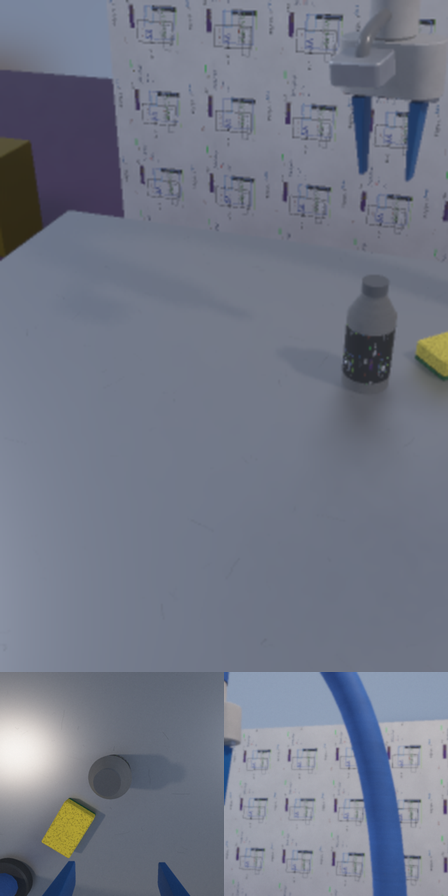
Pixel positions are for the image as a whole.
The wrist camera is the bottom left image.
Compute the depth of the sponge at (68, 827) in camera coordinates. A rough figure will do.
Close to 35cm.
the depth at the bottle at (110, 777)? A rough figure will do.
22cm, roughly.
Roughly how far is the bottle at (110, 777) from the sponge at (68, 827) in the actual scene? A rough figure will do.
Estimated: 17cm.
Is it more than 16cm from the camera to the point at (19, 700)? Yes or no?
yes
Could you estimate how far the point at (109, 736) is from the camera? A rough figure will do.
Maybe 35cm.
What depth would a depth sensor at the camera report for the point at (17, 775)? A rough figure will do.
Roughly 37cm from the viewpoint.
